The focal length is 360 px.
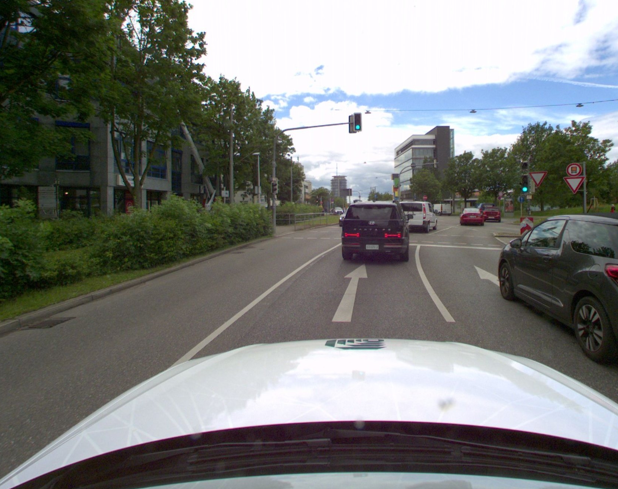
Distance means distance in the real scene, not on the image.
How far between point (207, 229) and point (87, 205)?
18094mm

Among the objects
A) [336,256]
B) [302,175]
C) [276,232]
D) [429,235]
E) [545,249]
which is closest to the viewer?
[545,249]

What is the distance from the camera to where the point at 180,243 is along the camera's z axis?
1113 centimetres

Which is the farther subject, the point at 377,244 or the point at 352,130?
the point at 352,130

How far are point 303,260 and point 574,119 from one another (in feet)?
124

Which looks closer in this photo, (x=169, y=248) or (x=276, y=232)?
(x=169, y=248)

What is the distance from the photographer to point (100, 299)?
7.50 m

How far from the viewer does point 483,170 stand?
46961mm

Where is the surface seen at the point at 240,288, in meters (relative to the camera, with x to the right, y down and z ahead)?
(-1.31, 0.81, 7.48)

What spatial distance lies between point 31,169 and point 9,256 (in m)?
8.33

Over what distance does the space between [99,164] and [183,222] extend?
54.7 ft

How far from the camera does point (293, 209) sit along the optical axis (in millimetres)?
29966

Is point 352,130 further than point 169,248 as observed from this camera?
Yes

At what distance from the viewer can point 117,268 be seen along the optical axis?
29.8ft

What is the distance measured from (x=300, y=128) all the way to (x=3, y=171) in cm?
1234

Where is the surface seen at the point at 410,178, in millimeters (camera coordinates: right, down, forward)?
(21300, -13427, 71935)

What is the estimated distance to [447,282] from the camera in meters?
7.16

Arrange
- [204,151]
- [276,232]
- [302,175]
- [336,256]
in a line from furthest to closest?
1. [302,175]
2. [204,151]
3. [276,232]
4. [336,256]

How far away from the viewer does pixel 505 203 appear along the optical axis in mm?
44392

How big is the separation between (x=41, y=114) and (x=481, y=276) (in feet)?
51.1

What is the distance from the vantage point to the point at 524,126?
164 ft

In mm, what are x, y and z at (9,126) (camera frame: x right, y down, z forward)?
(-8913, -3552, 11595)

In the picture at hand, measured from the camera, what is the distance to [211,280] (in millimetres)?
8559
